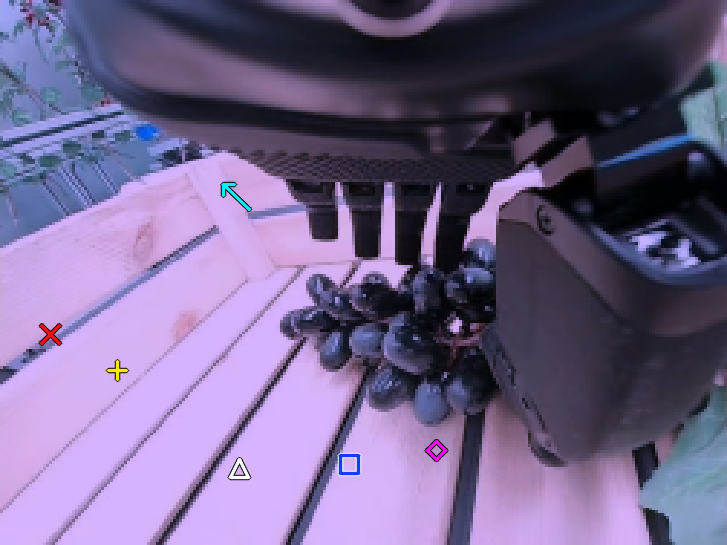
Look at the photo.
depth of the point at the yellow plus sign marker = 27.7 cm
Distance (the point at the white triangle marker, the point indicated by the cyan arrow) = 27.4 cm
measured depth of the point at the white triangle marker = 20.1 cm
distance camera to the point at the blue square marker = 18.5 cm
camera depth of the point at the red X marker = 24.5 cm
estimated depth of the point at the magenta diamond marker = 17.9 cm
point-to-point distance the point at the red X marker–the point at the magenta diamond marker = 27.6 cm
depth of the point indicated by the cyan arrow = 35.8 cm
